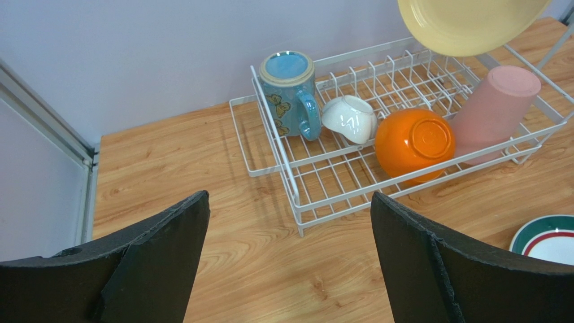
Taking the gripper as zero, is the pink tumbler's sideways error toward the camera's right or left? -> right
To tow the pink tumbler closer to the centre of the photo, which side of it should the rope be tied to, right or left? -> left
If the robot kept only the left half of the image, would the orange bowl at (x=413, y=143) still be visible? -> no
